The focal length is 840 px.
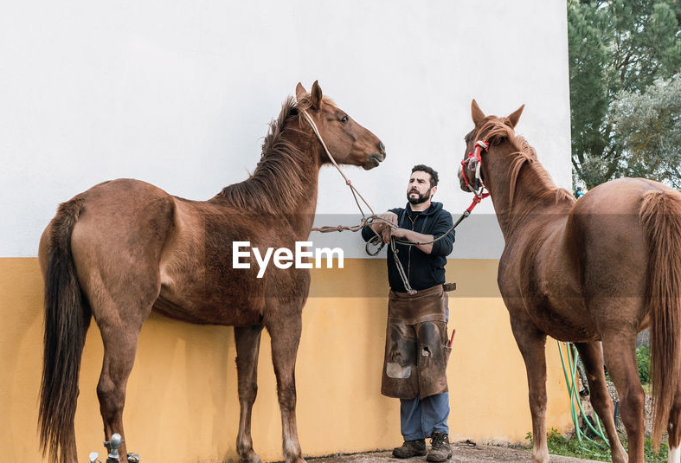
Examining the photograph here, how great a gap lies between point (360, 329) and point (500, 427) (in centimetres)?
157

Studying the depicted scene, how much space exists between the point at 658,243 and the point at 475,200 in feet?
5.89

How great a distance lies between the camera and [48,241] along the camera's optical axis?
4.16 metres

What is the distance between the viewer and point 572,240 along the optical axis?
3.84 m

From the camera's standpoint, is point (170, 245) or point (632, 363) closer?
point (632, 363)

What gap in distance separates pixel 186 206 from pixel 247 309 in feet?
2.32

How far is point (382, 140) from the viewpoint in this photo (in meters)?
6.27

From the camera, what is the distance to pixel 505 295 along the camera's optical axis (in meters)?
4.61

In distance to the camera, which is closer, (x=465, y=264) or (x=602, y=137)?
(x=465, y=264)

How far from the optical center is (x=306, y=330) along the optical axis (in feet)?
19.2

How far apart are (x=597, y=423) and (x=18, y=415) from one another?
4912 millimetres

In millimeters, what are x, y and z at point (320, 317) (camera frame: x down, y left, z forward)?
(606, 139, 5955)

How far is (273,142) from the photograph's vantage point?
532cm

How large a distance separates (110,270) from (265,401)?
184 cm

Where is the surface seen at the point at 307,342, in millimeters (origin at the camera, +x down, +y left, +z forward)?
(770, 227, 5852)

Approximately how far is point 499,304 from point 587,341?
2.37m

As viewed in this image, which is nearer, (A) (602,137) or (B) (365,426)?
(B) (365,426)

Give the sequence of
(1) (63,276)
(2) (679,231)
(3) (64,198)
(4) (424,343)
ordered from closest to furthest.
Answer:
(2) (679,231) → (1) (63,276) → (3) (64,198) → (4) (424,343)

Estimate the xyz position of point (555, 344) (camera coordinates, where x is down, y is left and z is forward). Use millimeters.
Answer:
(976, -1847, 7174)

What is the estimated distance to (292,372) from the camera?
507cm

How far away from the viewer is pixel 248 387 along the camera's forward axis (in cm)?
526

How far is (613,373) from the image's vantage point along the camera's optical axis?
141 inches

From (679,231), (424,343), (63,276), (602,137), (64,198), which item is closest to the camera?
(679,231)
